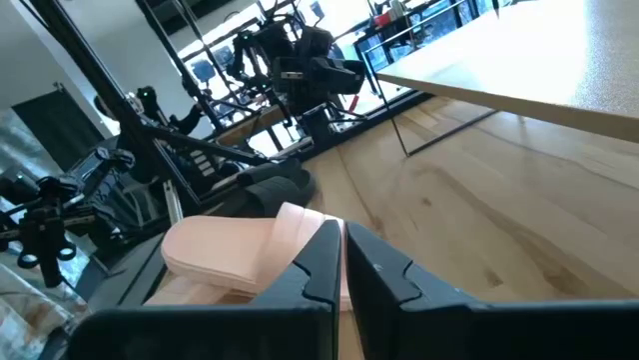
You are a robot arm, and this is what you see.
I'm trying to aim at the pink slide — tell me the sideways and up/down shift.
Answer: 11.3 cm to the left; 14.6 cm down.
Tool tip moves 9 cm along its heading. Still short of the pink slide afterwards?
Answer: Yep.
